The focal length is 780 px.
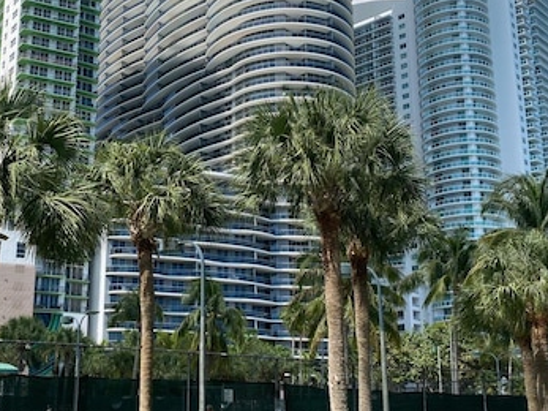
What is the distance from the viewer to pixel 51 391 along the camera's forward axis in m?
26.4

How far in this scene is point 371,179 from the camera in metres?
18.0

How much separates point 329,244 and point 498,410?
21.8 metres

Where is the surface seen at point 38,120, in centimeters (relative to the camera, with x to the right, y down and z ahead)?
(-406, -146, 1312)

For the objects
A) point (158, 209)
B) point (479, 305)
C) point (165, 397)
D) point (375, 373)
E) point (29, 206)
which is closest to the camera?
point (29, 206)

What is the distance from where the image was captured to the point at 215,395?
2894cm

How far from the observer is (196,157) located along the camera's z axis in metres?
18.9

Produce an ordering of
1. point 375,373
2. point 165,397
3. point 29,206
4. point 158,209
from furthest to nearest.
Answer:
1. point 375,373
2. point 165,397
3. point 158,209
4. point 29,206

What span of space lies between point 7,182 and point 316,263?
30.1 metres

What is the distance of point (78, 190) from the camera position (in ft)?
43.0

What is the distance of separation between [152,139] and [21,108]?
5.32m

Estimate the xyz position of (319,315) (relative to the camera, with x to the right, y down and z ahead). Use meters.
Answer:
(2.59, 6.34, 45.50)

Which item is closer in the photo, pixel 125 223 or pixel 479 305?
pixel 125 223

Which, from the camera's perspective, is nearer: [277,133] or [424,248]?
[277,133]

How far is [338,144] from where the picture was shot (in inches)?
668

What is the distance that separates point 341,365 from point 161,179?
578 cm

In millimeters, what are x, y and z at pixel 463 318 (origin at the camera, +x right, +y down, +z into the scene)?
(6715, 4049, 28789)

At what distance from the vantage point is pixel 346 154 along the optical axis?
17.0 meters

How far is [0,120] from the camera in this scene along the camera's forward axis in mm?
12450

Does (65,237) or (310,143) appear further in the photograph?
(310,143)

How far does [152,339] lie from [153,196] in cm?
323

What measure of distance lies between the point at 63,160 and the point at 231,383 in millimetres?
17426

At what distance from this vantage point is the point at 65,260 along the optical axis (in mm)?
13480
